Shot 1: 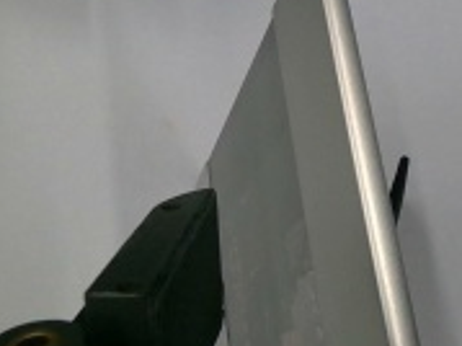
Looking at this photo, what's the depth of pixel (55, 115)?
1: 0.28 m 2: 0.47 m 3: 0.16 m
1
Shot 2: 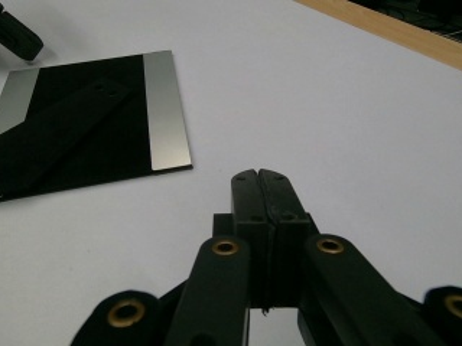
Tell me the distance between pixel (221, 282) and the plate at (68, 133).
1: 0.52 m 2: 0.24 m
2
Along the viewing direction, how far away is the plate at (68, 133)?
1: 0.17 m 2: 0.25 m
2
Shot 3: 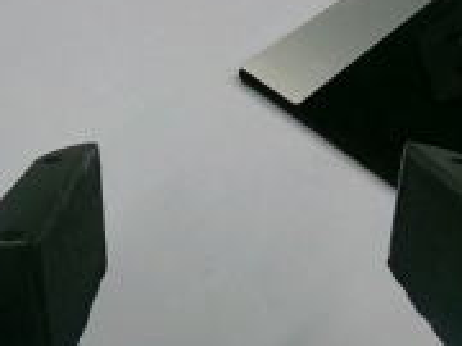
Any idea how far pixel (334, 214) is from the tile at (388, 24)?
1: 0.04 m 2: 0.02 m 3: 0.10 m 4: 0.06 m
3
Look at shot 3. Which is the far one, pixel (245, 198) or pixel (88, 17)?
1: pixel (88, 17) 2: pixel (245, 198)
1
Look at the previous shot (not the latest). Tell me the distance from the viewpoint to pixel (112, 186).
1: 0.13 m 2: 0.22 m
2
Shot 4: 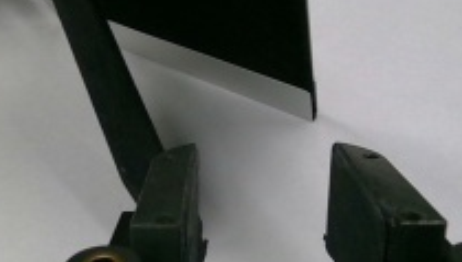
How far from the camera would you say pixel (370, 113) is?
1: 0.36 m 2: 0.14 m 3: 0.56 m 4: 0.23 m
4
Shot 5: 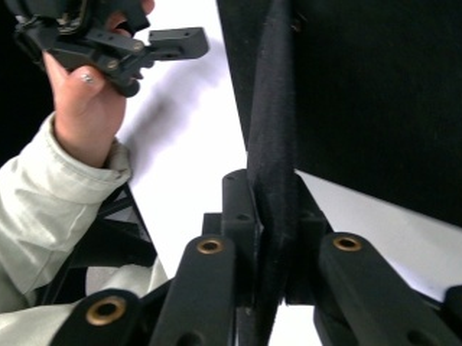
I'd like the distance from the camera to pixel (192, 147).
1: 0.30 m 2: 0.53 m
1
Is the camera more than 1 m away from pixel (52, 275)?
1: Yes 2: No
2
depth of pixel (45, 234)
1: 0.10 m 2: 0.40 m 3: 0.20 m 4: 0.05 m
2
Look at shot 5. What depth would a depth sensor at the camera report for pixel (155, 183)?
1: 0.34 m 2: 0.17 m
1
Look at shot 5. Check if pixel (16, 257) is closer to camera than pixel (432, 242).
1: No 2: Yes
1
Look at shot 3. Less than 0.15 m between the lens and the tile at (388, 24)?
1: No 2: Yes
1
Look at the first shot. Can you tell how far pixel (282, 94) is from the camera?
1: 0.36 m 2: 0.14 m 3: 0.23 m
2
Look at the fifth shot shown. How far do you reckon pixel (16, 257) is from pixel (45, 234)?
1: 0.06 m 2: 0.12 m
1
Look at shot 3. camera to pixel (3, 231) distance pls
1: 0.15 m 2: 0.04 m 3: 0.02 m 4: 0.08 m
4
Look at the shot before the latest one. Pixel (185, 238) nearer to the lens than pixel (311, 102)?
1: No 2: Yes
2
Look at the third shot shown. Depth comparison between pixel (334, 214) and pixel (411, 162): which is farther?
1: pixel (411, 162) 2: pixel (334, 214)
2
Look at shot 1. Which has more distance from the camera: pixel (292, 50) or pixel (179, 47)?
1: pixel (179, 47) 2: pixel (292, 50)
1
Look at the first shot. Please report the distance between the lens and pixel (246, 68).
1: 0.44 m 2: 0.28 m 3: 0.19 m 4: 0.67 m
2
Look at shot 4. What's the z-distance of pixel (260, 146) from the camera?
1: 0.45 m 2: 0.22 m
2
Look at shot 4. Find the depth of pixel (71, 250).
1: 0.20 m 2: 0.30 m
1
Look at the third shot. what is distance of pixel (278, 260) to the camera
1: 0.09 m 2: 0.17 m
2
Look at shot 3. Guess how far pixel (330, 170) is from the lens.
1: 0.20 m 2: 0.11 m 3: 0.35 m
1
